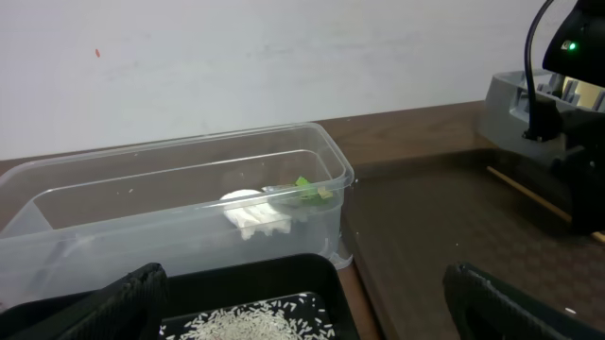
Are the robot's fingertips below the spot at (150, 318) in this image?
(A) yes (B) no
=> (B) no
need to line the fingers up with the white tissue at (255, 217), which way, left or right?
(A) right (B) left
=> (B) left
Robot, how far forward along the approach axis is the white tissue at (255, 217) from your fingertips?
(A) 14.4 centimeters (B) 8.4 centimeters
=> (A) 14.4 centimeters
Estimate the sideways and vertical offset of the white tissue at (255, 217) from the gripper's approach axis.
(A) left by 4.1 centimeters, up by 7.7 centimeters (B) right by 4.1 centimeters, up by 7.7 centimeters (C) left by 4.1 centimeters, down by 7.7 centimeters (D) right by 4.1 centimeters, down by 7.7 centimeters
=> (C) left by 4.1 centimeters, down by 7.7 centimeters
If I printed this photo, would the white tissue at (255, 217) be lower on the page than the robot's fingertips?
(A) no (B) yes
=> (A) no
